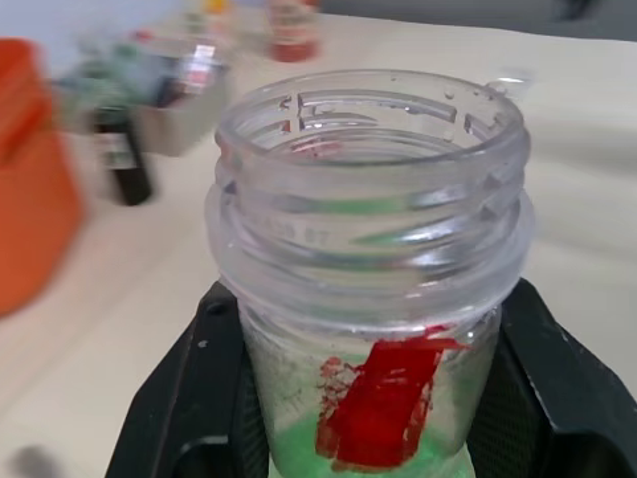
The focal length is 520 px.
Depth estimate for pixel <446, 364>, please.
Depth: 6.2 cm.
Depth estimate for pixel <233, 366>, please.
Depth: 6.5 cm.
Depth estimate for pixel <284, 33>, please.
Depth: 67.9 cm.
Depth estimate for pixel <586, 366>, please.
Depth: 6.3 cm.
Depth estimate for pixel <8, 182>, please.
Depth: 32.3 cm.
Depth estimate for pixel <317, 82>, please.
Depth: 7.5 cm.
